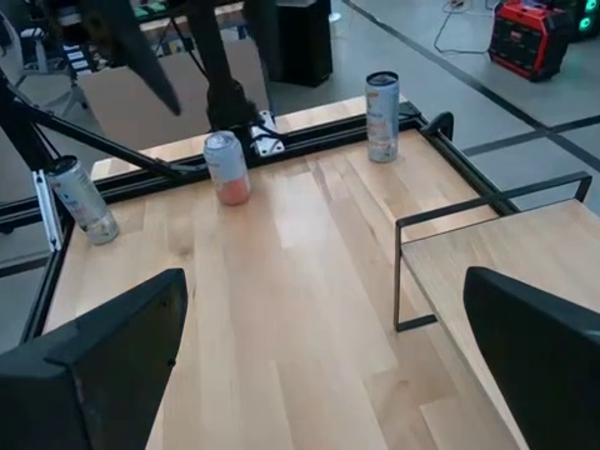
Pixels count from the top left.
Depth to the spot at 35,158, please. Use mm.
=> 710 mm
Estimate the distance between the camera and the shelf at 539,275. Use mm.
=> 366 mm
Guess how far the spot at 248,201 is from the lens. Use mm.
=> 749 mm
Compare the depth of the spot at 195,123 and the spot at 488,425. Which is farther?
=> the spot at 195,123
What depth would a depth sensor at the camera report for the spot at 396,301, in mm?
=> 479 mm
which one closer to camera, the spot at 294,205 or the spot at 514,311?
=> the spot at 514,311
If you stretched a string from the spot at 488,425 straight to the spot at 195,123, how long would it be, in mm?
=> 1925 mm
